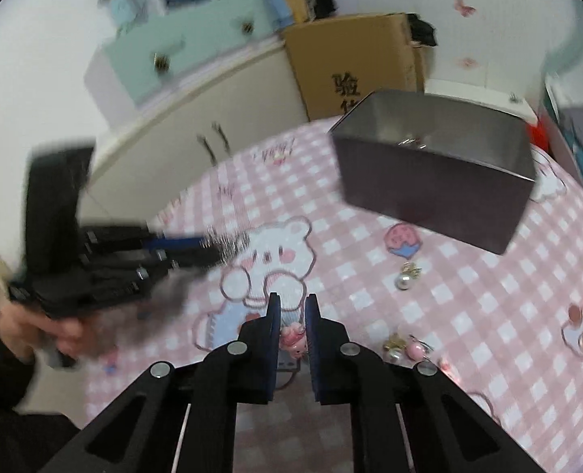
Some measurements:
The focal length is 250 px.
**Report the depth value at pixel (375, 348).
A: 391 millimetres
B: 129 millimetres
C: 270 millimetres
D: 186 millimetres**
B

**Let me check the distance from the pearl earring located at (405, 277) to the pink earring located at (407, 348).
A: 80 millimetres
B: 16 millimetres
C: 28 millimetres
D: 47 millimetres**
D

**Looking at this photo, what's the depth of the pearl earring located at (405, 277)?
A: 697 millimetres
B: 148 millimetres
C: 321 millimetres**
B

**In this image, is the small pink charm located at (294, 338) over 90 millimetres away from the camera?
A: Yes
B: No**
A

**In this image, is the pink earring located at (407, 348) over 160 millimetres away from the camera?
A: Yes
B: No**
B

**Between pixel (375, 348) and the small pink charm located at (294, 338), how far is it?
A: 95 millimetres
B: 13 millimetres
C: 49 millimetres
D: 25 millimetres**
C

